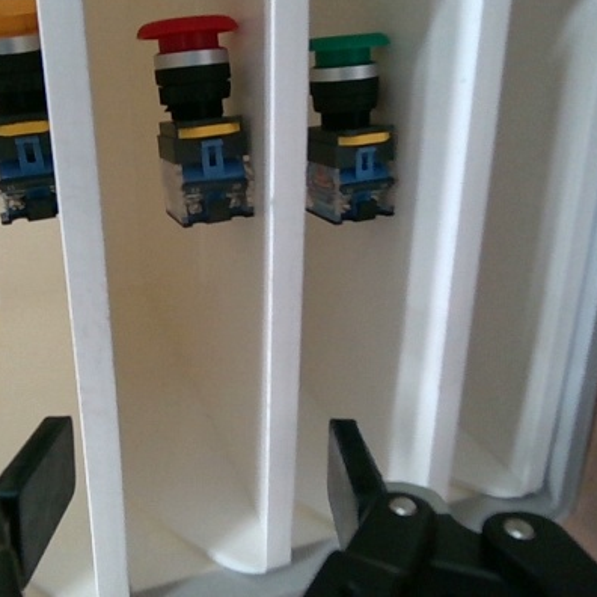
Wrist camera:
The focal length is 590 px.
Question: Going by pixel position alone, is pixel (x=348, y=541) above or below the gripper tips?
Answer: In the picture, pixel (x=348, y=541) is below the gripper tips.

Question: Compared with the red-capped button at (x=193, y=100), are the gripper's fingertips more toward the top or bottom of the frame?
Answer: The gripper's fingertips are nearer the bottom of the frame than the red-capped button at (x=193, y=100).

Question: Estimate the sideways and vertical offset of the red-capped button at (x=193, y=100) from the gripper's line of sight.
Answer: The offset is 0.006 m left and 0.110 m up.

